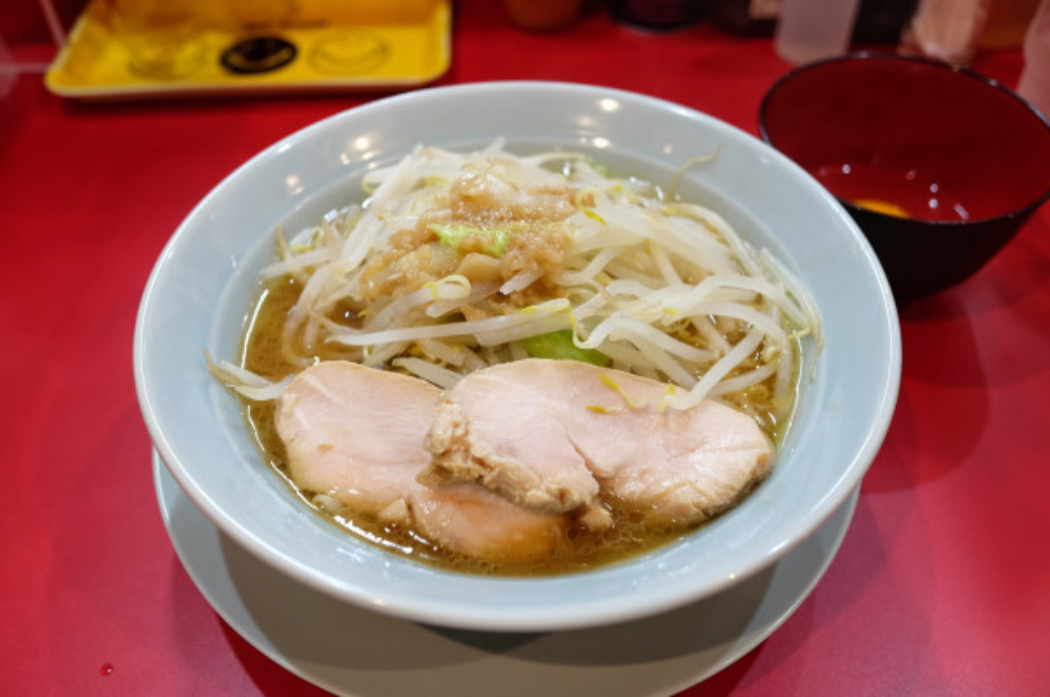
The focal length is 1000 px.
Which is nearer to the camera, would you say: the spot at pixel [56, 418] or the cabbage piece near [563, 349]?
the cabbage piece near [563, 349]
Which is nearer to the camera, would you say: the spot at pixel [641, 328] or the spot at pixel [117, 410]?
the spot at pixel [641, 328]
Work out how far the bean sprout pile near [535, 281] is from the cabbage piece near [563, 349]. [inches]
0.8 inches
Give the depth of the bean sprout pile relative to the camera. [inches]
11.5 inches
From where this photo was taken, how far away is the spot at pixel [91, 510]? [inches]
12.0 inches
What's the straight distance from the spot at pixel [56, 418] over to the spot at pixel [117, 410]? [inches]
0.8 inches
